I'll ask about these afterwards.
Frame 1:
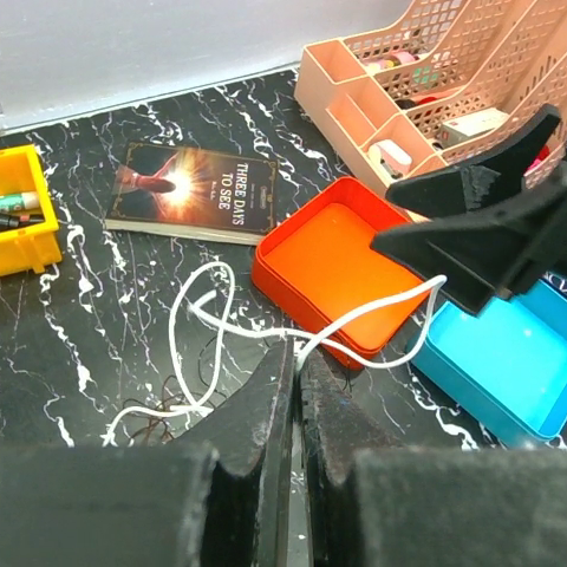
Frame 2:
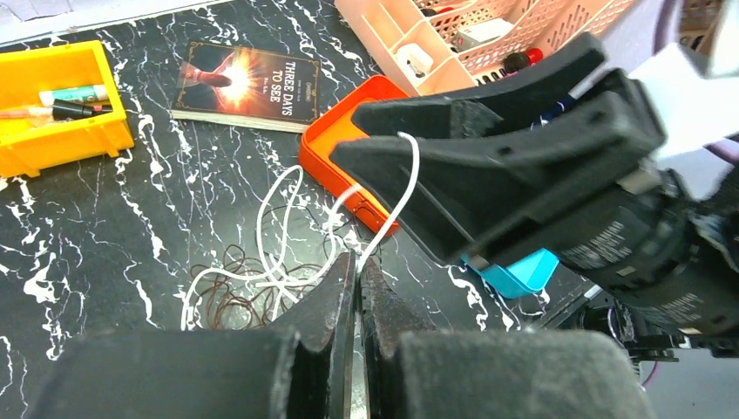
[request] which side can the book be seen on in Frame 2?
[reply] left
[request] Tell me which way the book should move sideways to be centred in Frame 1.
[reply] right
